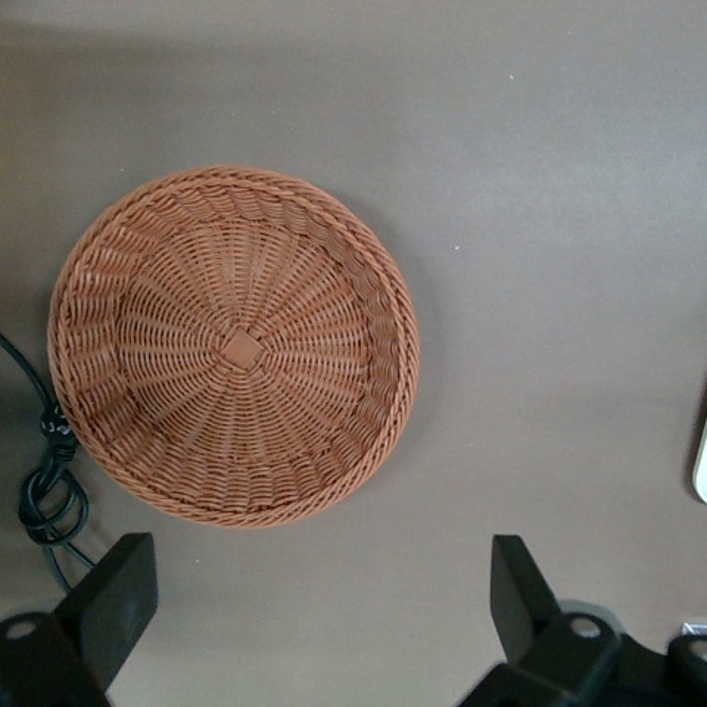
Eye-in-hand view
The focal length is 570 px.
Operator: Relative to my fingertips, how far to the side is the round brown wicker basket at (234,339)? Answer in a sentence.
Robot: Measured sideways from the fingers, the position of the round brown wicker basket at (234,339) is 102 mm left.
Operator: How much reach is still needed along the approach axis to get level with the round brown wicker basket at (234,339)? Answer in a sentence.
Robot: The round brown wicker basket at (234,339) lies ahead of the gripper tips, along the gripper axis, by 331 mm.
